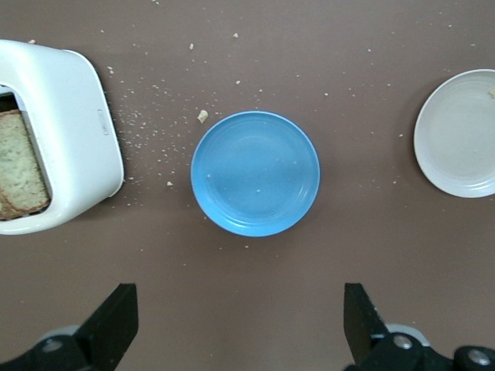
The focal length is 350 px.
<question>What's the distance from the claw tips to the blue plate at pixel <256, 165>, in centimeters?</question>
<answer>39.4 cm from the fingertips.</answer>
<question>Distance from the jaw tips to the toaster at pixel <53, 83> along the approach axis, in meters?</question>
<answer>0.255 m ahead.</answer>
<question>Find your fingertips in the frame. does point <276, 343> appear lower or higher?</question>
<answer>In the frame, point <276, 343> appears lower than the fingertips.</answer>
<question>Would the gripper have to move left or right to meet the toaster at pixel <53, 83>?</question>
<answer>Left for the toaster at pixel <53, 83>.</answer>
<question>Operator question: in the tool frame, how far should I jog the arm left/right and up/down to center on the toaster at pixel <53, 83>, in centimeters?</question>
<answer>Go 23.7 cm left and 12.7 cm up.</answer>
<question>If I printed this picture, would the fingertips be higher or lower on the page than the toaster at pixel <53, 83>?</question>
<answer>The fingertips are lower in the picture.</answer>
